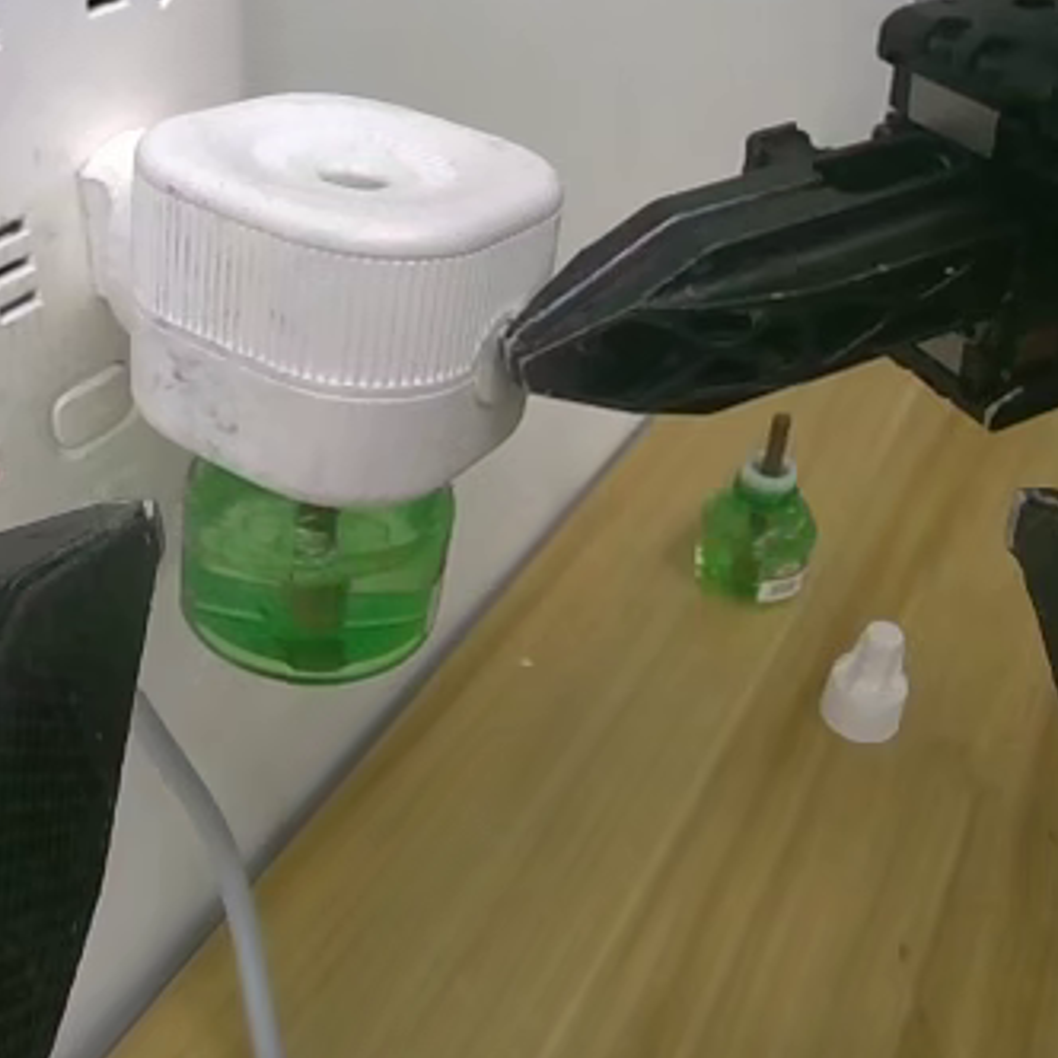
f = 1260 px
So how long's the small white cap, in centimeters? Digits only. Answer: 4.4
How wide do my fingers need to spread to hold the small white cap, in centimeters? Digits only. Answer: 2.7
